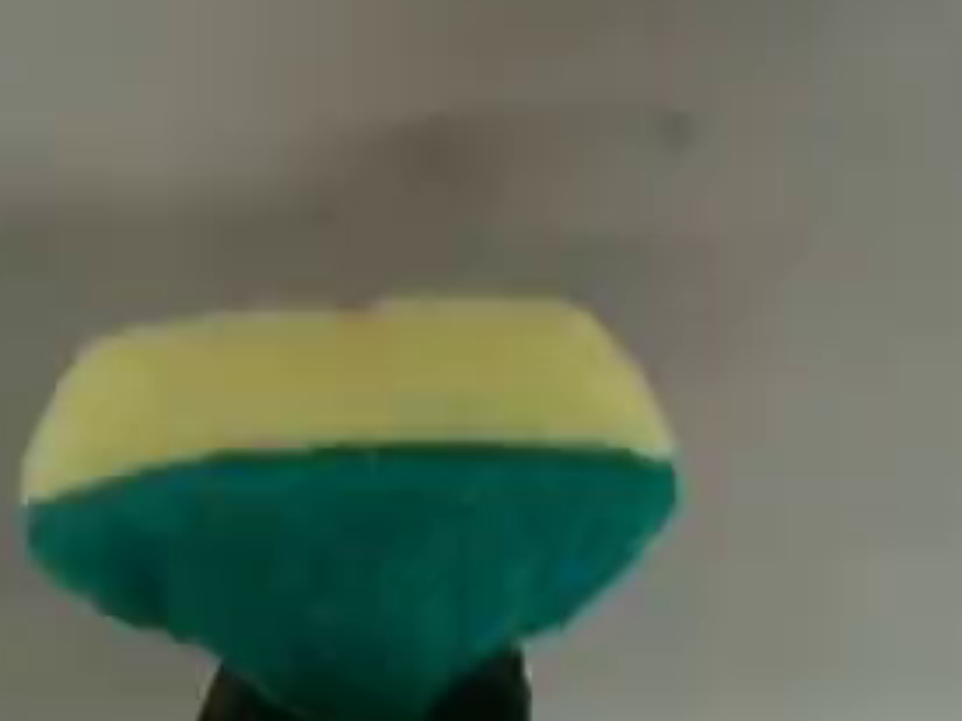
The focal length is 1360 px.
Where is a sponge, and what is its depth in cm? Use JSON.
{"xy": [365, 498], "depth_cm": 13.2}
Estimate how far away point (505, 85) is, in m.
0.232
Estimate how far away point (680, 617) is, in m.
0.296
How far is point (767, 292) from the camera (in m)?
0.255
